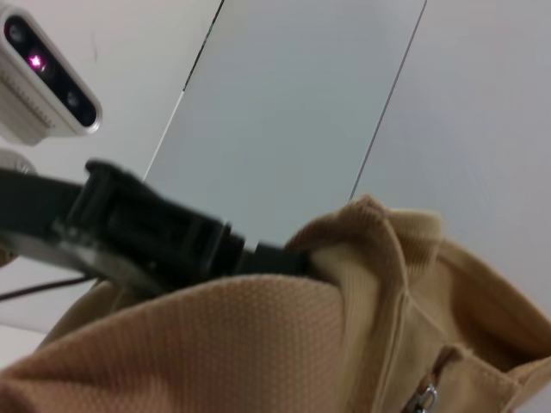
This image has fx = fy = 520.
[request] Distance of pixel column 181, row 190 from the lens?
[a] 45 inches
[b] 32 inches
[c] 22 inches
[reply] [b]
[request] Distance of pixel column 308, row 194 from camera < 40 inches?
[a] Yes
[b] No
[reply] [a]
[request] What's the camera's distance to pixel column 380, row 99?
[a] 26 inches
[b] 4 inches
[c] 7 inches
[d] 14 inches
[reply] [a]
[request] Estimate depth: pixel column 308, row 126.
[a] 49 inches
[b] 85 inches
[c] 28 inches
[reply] [c]
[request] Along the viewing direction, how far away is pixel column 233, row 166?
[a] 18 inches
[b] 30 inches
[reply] [b]
